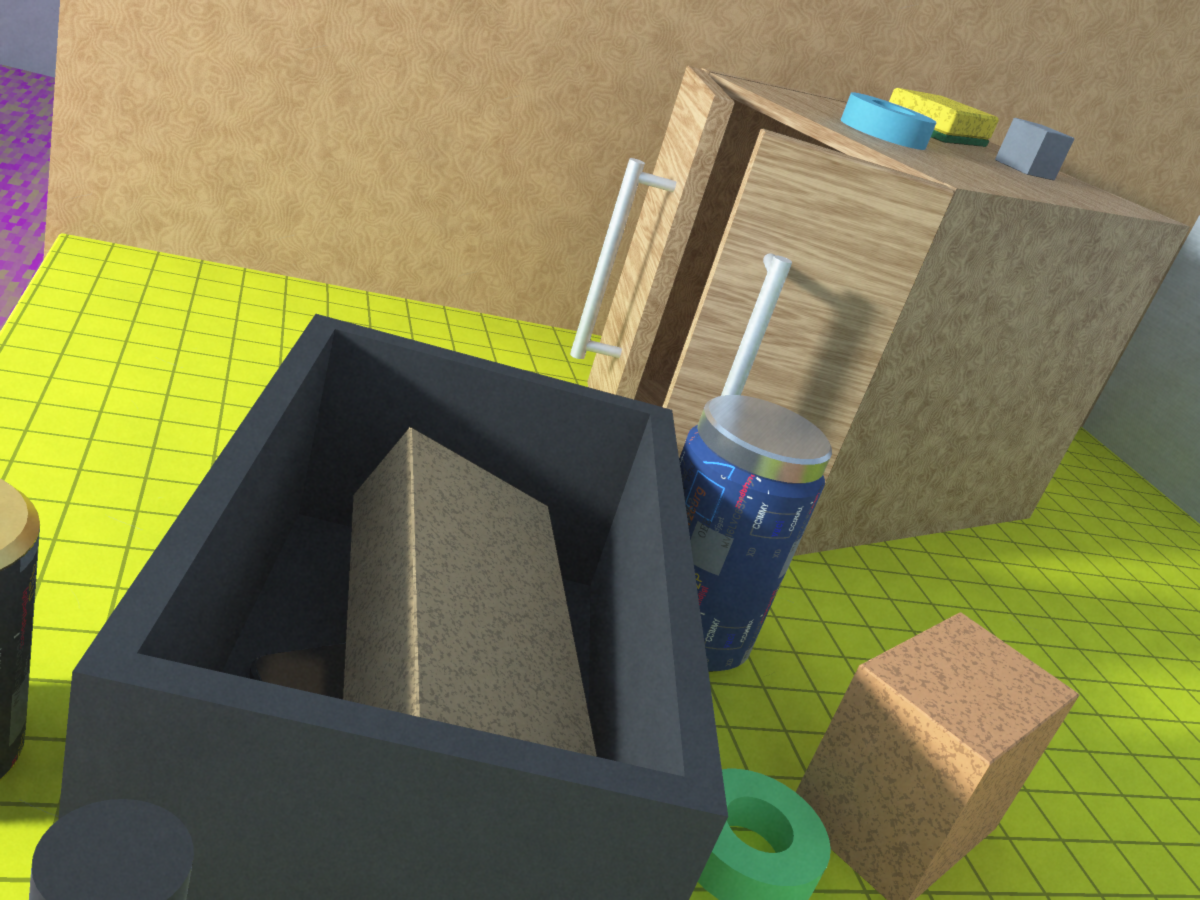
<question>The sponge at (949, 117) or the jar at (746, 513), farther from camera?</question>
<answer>sponge</answer>
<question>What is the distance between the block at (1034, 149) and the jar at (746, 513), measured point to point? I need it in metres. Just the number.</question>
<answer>0.434</answer>
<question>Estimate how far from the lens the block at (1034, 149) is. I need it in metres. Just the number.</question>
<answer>0.804</answer>
